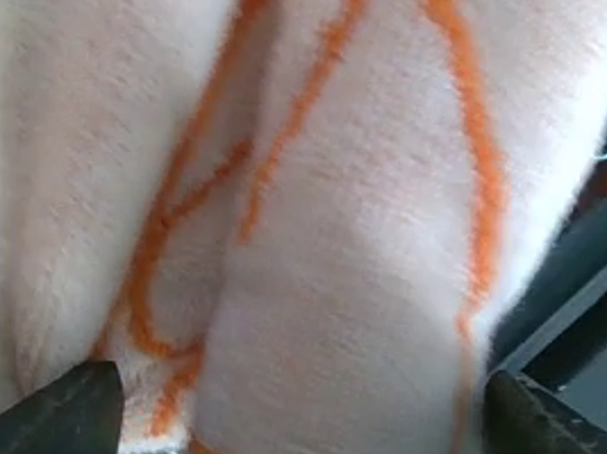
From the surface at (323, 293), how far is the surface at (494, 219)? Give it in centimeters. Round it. 3 cm
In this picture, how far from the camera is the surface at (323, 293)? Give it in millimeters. 124 mm
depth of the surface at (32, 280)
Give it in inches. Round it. 5 in
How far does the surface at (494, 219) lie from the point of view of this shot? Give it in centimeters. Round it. 13 cm
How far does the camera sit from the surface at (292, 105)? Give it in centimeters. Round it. 12 cm
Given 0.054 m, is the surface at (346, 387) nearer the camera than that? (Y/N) N
